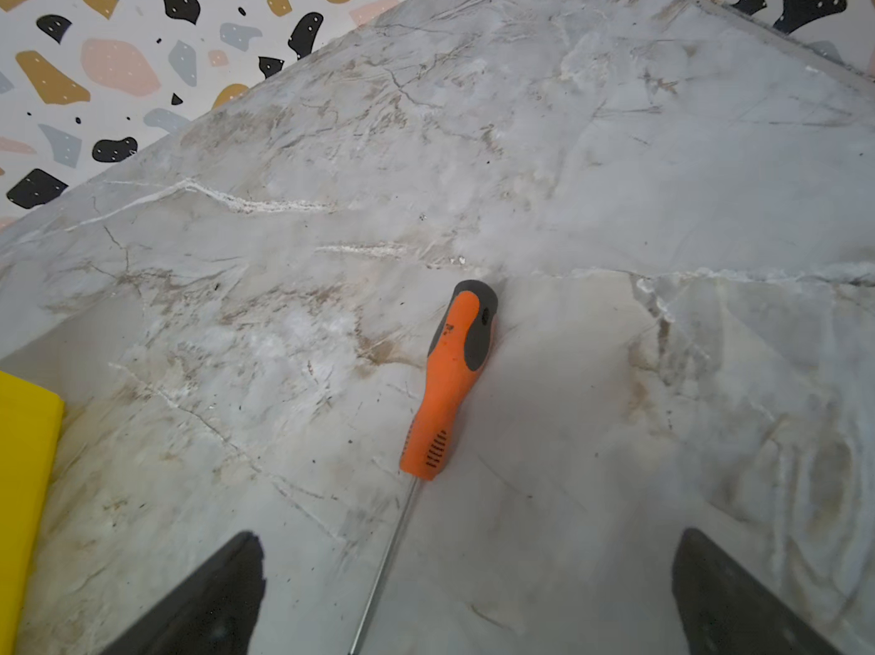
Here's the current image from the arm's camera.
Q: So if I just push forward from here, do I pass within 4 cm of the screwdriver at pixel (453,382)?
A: yes
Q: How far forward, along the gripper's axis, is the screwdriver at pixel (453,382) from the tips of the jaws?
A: around 8.3 cm
